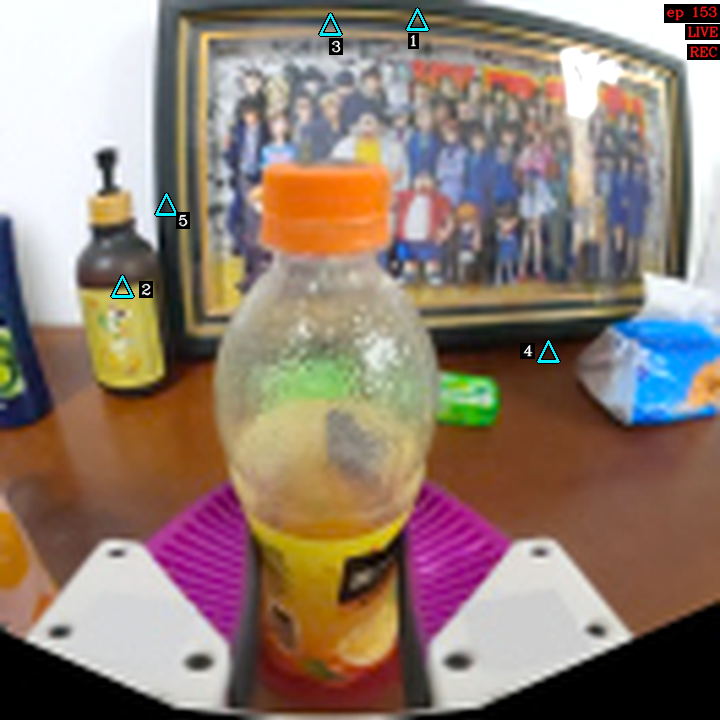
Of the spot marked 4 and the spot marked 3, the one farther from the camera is the spot marked 4.
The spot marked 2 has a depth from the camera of 33.0 centimetres.
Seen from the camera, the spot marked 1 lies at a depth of 36.2 centimetres.
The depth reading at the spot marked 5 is 38.4 centimetres.
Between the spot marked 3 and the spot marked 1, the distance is 8.4 centimetres.
